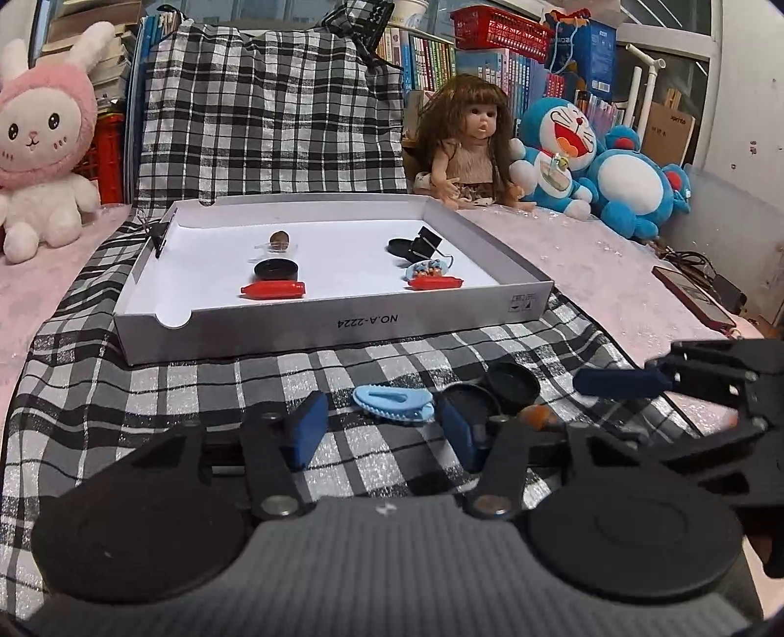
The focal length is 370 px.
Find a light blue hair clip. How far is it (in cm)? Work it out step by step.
Location: (394, 402)
Edges: (392, 422), (395, 387)
Size in the image = √((395 − 392)² + (422 − 387)²) = 35 px
Physical size ≈ 1.7 cm
Depth = focal length × physical size ÷ size in the image = 370 × 1.7 ÷ 35 = 18.0 cm
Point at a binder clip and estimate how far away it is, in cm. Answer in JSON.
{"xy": [159, 234], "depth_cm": 25.1}
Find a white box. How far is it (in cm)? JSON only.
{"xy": [338, 321], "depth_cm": 20.7}
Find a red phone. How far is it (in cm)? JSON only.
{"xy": [696, 297], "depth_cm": 38.7}
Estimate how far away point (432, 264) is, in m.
0.301
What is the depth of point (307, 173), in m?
0.480
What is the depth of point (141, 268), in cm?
21.4
